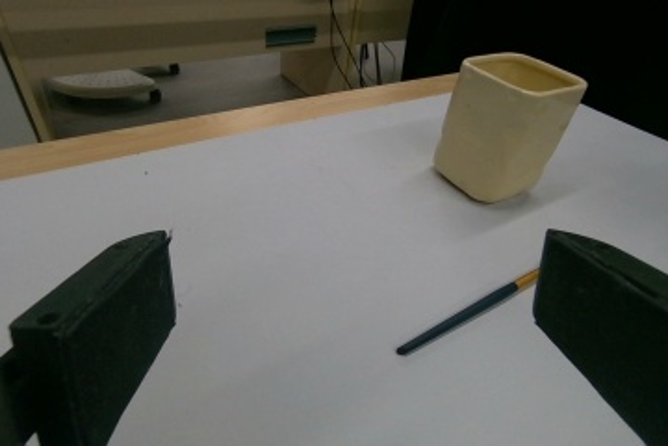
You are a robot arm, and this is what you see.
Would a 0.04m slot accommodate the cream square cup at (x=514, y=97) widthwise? no
